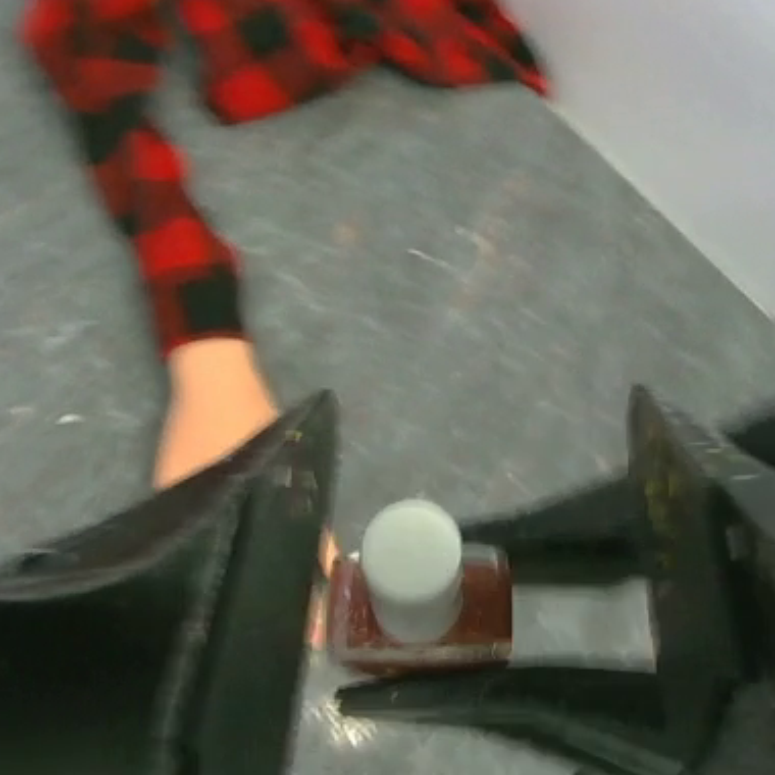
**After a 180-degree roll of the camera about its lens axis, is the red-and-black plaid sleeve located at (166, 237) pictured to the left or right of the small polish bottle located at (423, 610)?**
right

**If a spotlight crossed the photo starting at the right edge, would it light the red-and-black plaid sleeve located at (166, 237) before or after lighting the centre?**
after

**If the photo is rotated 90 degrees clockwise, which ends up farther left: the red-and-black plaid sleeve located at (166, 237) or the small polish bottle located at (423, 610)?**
the small polish bottle

